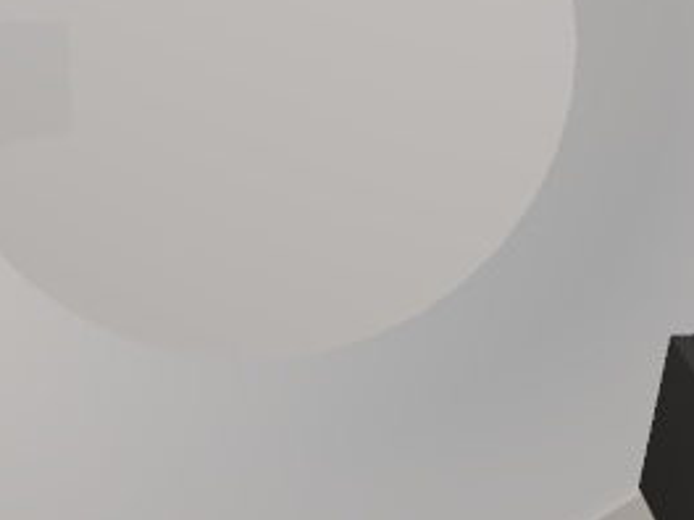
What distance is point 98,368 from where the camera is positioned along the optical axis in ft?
0.80

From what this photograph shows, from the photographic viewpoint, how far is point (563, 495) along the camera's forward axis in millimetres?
243

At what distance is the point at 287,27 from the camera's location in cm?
22.1

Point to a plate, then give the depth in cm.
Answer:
(258, 38), 22.1 cm

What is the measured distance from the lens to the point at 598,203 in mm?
234

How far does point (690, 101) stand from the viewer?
0.732 ft

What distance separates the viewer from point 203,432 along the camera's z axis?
24.9 cm

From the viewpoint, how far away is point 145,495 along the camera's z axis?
9.72 inches

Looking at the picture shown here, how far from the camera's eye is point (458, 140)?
23.2 centimetres
